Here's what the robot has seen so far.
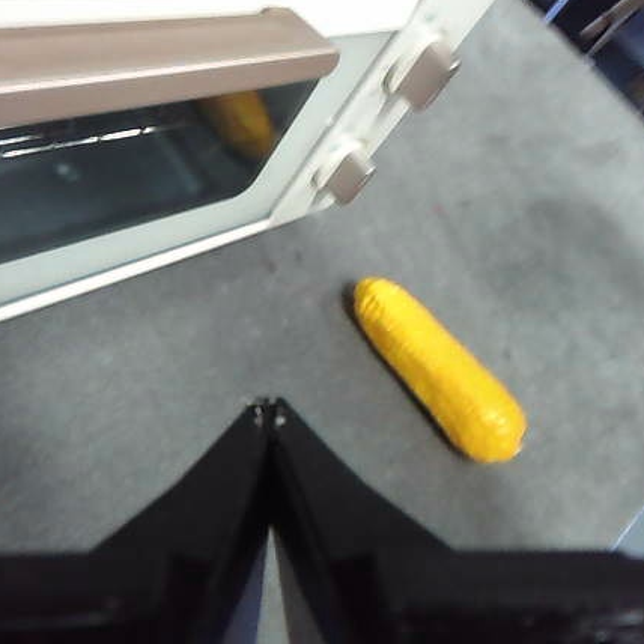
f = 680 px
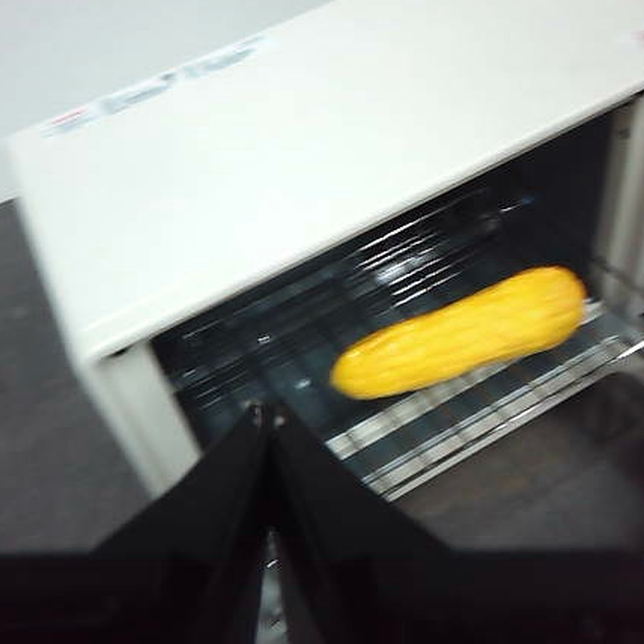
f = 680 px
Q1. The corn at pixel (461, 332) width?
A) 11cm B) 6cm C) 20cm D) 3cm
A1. D) 3cm

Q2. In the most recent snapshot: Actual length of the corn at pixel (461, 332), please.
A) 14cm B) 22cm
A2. A) 14cm

